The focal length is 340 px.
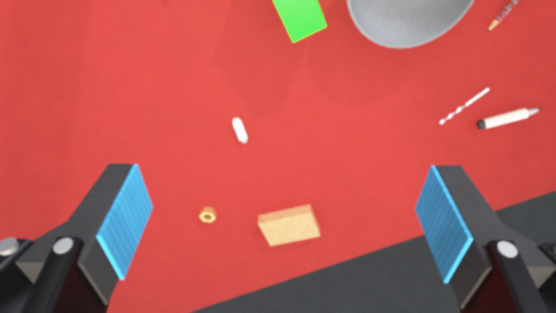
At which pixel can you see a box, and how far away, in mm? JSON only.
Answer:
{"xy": [289, 225], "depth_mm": 619}

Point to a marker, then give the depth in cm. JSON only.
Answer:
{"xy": [506, 117], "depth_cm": 48.1}

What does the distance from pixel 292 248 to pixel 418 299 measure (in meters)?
1.737

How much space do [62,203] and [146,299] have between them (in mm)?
353

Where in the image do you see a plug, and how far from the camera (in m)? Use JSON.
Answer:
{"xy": [240, 129], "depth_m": 0.501}

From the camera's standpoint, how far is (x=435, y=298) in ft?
6.742

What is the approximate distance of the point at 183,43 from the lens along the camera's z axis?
0.427 meters

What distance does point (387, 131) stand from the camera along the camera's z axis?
1.680ft

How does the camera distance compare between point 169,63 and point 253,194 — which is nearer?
point 169,63

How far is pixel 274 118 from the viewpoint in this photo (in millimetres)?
498

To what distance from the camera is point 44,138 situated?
0.523 meters

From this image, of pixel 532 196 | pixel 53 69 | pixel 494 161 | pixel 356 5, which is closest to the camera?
pixel 356 5

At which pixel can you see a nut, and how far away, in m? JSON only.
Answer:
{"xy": [208, 214], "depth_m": 0.613}

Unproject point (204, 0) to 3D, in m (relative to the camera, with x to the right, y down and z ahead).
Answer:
(-0.086, -0.183, 0.395)

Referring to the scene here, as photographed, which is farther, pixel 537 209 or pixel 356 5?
pixel 537 209

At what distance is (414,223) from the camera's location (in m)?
0.649

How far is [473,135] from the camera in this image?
0.516 m

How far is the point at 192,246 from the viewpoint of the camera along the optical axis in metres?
0.697

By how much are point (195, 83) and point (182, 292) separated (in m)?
0.567

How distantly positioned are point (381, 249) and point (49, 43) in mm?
1677

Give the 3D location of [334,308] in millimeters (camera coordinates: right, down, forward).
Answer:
(361, 963, 2136)
